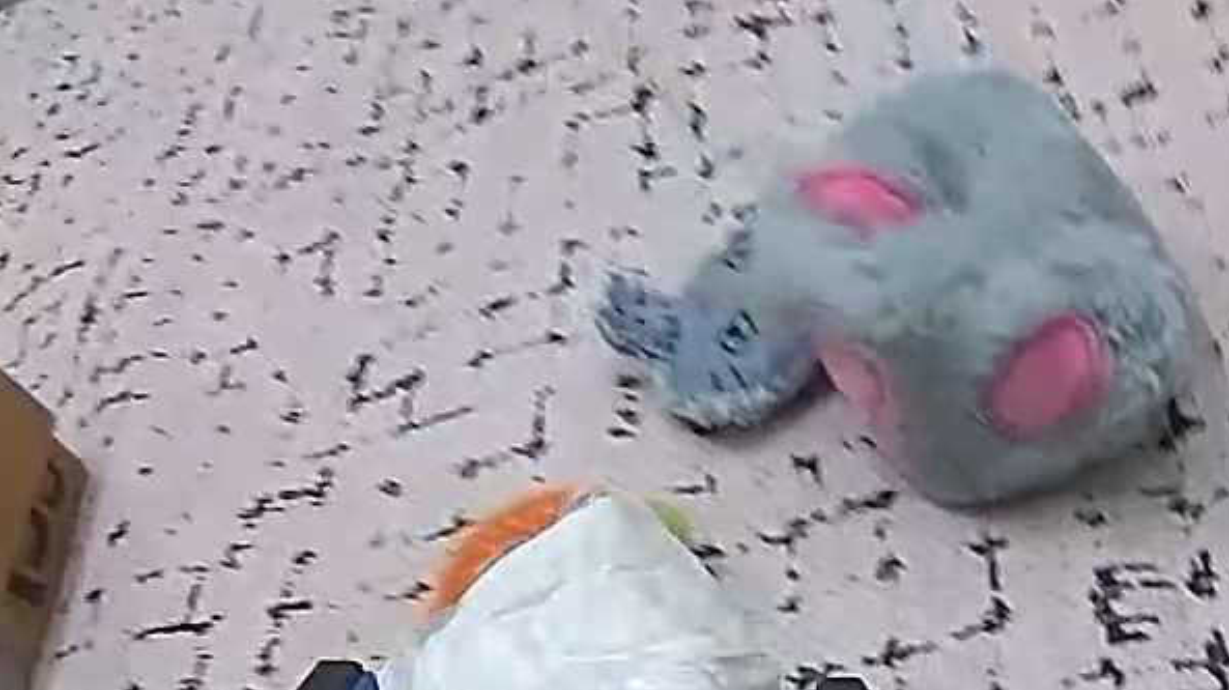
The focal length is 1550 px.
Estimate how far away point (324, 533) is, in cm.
40.0
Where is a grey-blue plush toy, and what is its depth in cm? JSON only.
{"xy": [964, 270], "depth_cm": 28.6}
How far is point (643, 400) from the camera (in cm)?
39.3
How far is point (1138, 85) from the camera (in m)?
0.39
